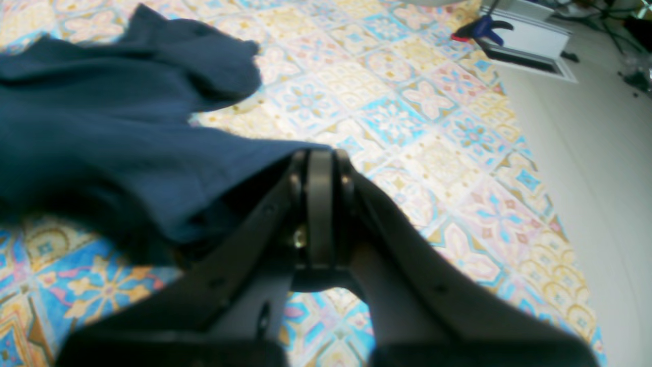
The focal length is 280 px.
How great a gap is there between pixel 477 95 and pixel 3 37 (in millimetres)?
671

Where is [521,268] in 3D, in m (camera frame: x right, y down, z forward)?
(0.213, 0.092, 0.301)

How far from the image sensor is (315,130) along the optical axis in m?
0.355

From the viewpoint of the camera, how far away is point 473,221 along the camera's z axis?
32.4 cm

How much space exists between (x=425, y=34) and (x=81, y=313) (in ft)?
2.133

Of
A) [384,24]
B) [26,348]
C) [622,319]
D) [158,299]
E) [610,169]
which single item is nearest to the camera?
[158,299]

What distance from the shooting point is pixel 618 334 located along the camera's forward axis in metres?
0.282

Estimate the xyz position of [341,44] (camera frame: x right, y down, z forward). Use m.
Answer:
(0.028, -0.241, 0.479)

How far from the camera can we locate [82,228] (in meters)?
0.234

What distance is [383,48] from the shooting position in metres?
0.496

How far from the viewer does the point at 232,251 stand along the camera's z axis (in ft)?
0.223

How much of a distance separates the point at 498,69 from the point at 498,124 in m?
0.167

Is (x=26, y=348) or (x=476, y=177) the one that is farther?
(x=476, y=177)

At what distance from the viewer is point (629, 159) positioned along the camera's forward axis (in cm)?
46.1

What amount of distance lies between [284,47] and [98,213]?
34.5 cm

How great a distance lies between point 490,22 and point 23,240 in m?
0.780

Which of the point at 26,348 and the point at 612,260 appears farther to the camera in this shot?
the point at 612,260

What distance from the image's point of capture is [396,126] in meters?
0.390

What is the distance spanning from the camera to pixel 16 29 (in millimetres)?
348

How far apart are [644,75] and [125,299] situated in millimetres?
1143

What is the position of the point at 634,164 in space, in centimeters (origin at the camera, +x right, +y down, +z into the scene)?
(51.4, -3.3, 45.4)

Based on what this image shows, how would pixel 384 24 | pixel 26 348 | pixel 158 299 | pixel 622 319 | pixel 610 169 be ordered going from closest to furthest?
pixel 158 299, pixel 26 348, pixel 622 319, pixel 610 169, pixel 384 24

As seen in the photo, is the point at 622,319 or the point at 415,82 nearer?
the point at 622,319
